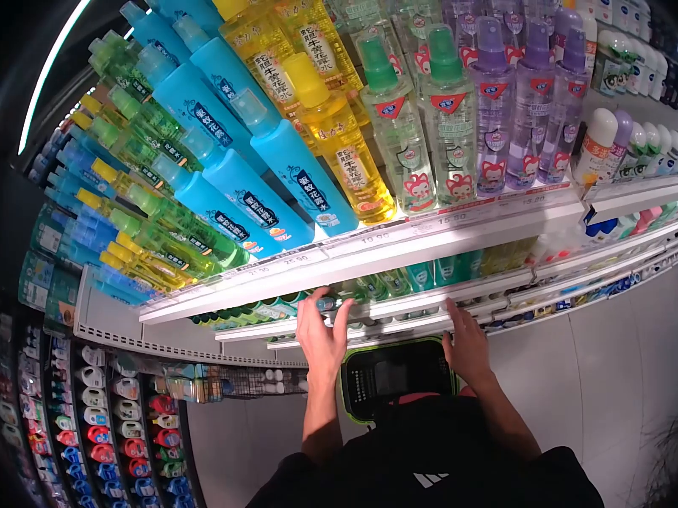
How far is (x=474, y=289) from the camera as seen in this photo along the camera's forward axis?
1.600 feet

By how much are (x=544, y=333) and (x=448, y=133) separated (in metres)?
1.543

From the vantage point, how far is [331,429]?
1.253ft

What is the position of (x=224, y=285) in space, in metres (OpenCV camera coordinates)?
(-0.181, 0.047, 0.380)

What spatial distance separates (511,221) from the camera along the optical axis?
0.841 ft

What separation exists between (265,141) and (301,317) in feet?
0.951

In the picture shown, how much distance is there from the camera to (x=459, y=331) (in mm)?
459

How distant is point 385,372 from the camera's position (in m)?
1.422

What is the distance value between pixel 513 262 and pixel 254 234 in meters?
0.458

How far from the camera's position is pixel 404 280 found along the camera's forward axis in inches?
19.43

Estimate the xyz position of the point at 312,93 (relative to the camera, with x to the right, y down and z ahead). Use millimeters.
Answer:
(-23, -123, 170)

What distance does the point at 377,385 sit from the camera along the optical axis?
1371 mm

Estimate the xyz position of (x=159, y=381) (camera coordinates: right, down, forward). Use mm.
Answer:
(-808, 536, 831)

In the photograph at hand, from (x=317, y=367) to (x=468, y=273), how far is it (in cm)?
33.9

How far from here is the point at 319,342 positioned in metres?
0.391

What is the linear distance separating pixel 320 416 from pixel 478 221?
0.391 metres

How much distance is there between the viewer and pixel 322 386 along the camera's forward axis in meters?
0.393

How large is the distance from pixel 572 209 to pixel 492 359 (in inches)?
51.34
